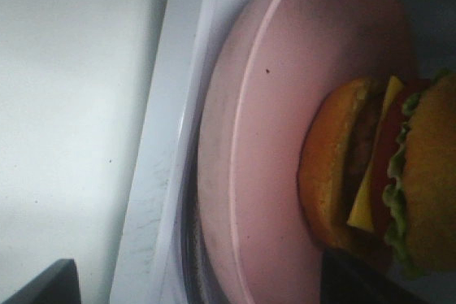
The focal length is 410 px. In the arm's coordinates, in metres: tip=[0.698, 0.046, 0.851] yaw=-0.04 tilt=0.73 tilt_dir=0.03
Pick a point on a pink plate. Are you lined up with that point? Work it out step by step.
Pink plate: at (261, 199)
Where the gripper would land if lowered straight down: (49, 191)
Offset right in the picture ~ 0.089 m
Offset up in the picture ~ -0.010 m
Picture right, in the arm's axes = (cos(yaw), sin(yaw)) = (cos(-0.04), sin(-0.04)) = (0.999, -0.040)
Picture up, in the arm's axes = (-sin(yaw), cos(yaw)) = (0.040, 0.999)
Move = offset right * picture right + offset up * picture up = 0.089 * (0.999, -0.040) + (-0.010) * (0.040, 0.999) = (0.089, -0.014) m
New position = tip + move = (0.698, 0.046) + (0.089, -0.014) = (0.787, 0.032) m
Distance to move = sqrt(0.089**2 + (-0.014)**2) = 0.090 m
Lined up (within 0.02 m)? 0.090 >= 0.02, so no
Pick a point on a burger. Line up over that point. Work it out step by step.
Burger: at (375, 175)
Where the gripper would land if lowered straight down: (49, 191)
Offset right in the picture ~ 0.120 m
Offset up in the picture ~ 0.007 m
Picture right, in the arm's axes = (cos(yaw), sin(yaw)) = (cos(-0.04), sin(-0.04)) = (0.999, -0.040)
Picture up, in the arm's axes = (-sin(yaw), cos(yaw)) = (0.040, 0.999)
Move = offset right * picture right + offset up * picture up = 0.120 * (0.999, -0.040) + 0.007 * (0.040, 0.999) = (0.120, 0.002) m
New position = tip + move = (0.698, 0.046) + (0.120, 0.002) = (0.818, 0.048) m
Distance to move = sqrt(0.120**2 + 0.002**2) = 0.120 m
Lined up to begin with (within 0.02 m)? 0.120 >= 0.02, so no
